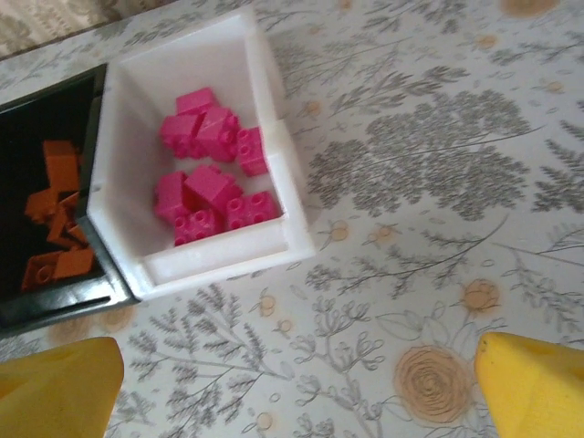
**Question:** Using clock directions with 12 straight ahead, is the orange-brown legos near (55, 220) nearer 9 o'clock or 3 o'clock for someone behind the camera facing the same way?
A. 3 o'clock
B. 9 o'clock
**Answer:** B

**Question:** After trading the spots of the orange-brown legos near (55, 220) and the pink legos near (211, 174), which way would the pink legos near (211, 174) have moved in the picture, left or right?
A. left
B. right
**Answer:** A

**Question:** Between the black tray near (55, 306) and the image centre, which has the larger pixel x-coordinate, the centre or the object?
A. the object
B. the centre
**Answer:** B

